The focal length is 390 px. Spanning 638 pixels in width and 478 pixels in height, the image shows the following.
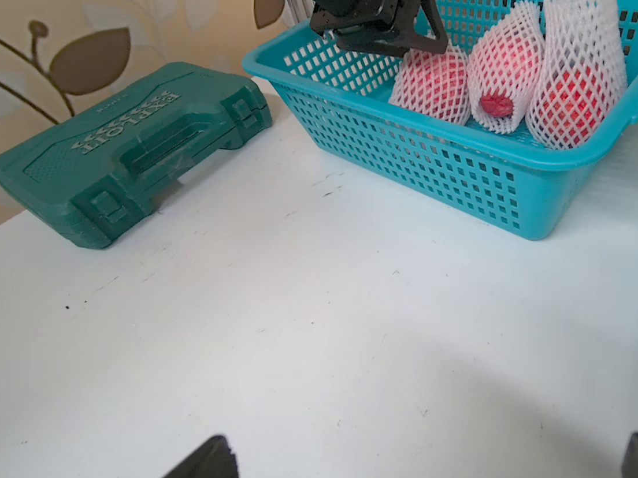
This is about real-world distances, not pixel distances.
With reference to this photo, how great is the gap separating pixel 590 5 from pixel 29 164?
0.57 m

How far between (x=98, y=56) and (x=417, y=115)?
0.52 meters

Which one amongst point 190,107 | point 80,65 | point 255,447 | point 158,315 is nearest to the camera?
point 255,447

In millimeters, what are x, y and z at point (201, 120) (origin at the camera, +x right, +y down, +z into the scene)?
(-125, -126, 494)

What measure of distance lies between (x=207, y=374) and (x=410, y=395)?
0.15 m

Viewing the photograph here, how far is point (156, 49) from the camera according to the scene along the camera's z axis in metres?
0.65

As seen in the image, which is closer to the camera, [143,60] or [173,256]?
[173,256]

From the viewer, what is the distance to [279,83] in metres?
0.37

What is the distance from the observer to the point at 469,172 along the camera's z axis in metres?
0.27

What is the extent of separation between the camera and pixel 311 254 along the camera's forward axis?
1.142ft

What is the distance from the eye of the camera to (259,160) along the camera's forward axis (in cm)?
48.2

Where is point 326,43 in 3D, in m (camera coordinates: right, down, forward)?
(0.013, -0.206, 0.450)

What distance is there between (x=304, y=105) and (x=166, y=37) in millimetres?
367

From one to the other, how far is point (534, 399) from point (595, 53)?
0.26 metres

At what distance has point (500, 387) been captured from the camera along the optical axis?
21.6 cm

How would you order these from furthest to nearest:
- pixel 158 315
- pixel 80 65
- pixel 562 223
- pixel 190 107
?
pixel 80 65
pixel 190 107
pixel 158 315
pixel 562 223

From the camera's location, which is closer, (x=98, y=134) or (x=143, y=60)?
(x=98, y=134)

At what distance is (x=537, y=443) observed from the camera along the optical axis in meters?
0.19

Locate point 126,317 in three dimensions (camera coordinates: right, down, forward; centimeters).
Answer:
(-15.0, 6.0, 37.3)

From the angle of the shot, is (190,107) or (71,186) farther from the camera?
(190,107)

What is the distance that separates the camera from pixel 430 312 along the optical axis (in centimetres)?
26.8

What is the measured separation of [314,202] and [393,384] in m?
0.20

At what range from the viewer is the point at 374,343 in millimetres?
268
